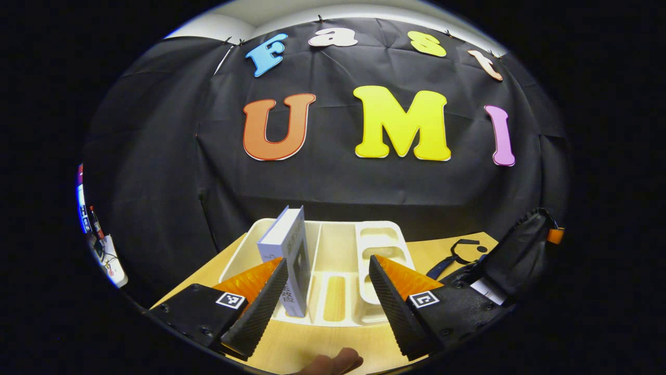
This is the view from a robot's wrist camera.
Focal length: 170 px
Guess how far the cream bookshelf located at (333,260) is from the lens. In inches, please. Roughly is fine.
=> about 15 inches
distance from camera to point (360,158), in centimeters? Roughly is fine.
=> about 52 centimeters
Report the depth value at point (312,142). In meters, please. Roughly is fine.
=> about 0.53 meters
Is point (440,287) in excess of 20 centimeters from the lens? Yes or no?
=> no
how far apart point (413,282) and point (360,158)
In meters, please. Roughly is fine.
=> about 0.48 meters
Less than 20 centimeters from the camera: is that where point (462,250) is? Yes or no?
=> no
